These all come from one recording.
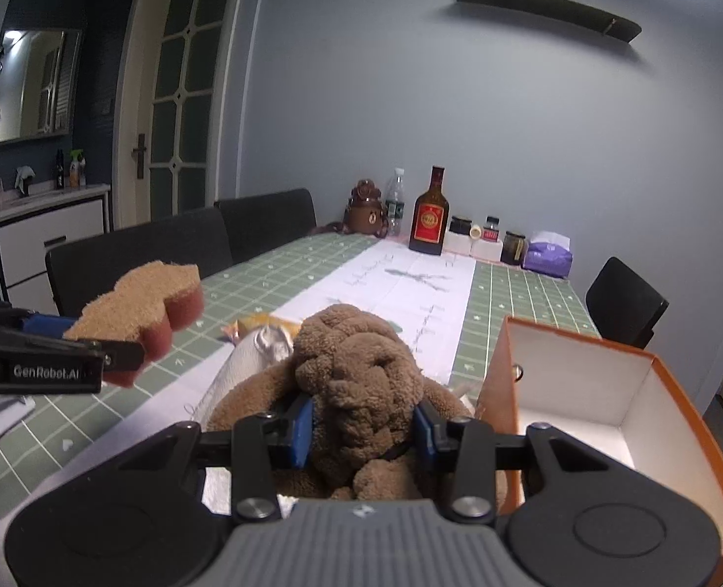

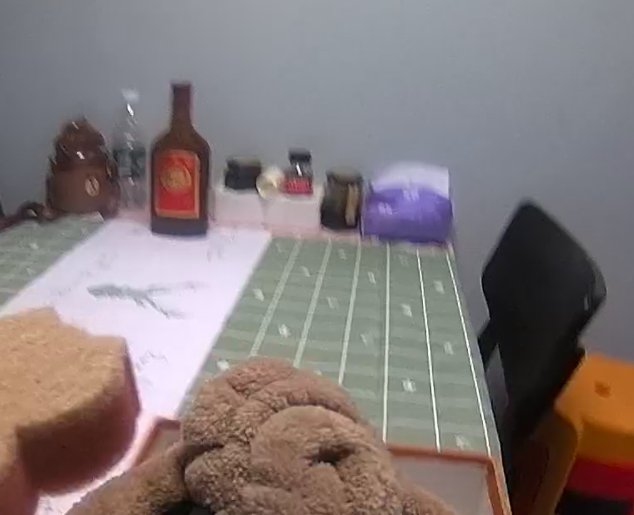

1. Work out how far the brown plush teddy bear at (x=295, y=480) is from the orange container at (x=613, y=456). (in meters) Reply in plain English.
The distance of the brown plush teddy bear at (x=295, y=480) from the orange container at (x=613, y=456) is about 0.963 m.
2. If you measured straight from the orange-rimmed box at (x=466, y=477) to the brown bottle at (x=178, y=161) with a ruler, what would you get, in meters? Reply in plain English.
Taking depth into account, the orange-rimmed box at (x=466, y=477) and the brown bottle at (x=178, y=161) are 0.751 m apart.
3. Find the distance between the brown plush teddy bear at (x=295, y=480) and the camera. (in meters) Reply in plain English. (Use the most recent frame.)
The brown plush teddy bear at (x=295, y=480) is at a depth of 0.116 m.
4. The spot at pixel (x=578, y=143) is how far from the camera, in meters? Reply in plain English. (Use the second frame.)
The estimated depth of the spot at pixel (x=578, y=143) from the camera is 1.068 m.
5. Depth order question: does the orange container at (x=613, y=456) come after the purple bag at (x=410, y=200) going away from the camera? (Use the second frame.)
No
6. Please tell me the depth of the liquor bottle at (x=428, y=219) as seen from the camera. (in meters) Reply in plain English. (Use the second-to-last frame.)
From where the picture was taken, the liquor bottle at (x=428, y=219) is about 1.022 m away.
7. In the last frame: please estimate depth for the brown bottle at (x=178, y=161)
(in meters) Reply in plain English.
The camera is separated from the brown bottle at (x=178, y=161) by 0.981 m.
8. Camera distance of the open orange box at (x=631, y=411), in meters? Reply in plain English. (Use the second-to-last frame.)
The open orange box at (x=631, y=411) sits 0.363 m from the camera.
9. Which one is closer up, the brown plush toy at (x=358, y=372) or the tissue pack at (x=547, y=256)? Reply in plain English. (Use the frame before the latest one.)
Depth-wise, of the brown plush toy at (x=358, y=372) and the tissue pack at (x=547, y=256), the nearer is the brown plush toy.
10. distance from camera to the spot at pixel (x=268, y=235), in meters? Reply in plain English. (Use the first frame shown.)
The range from the camera to the spot at pixel (x=268, y=235) is 0.932 m.
